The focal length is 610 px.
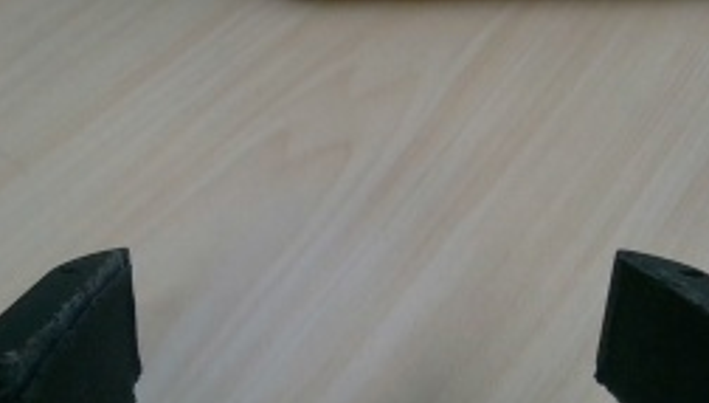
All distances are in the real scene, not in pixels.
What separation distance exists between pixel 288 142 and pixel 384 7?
0.080m

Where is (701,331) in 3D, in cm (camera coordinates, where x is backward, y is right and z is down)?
(-7.9, 4.4, 1.7)

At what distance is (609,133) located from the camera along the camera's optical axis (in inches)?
8.70

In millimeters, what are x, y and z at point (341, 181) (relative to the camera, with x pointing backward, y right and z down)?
(-207, -5, -6)

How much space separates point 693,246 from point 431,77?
105 mm

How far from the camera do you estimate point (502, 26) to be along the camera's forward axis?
0.252 m

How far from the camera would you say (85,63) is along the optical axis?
238 millimetres

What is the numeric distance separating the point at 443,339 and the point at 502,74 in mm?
110

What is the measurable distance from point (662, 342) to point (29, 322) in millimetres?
83

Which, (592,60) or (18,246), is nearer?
(18,246)

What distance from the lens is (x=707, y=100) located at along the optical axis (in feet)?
0.757

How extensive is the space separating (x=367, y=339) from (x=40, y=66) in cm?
17.0

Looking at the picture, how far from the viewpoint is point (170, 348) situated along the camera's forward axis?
17.2cm

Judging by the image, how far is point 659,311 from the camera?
87 millimetres

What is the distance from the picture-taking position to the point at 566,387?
0.169m

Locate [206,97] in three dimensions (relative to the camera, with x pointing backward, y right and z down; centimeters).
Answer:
(-22.9, -5.6, -3.9)

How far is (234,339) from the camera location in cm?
17.4

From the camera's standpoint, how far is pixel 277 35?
248 millimetres

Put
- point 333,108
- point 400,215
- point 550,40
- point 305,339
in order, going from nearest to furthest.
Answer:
point 305,339
point 400,215
point 333,108
point 550,40

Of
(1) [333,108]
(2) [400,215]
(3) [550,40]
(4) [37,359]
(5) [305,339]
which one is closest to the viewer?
(4) [37,359]

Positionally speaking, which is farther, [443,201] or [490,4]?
[490,4]

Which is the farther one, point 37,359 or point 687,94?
point 687,94

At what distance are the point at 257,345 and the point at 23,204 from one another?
9.7 centimetres
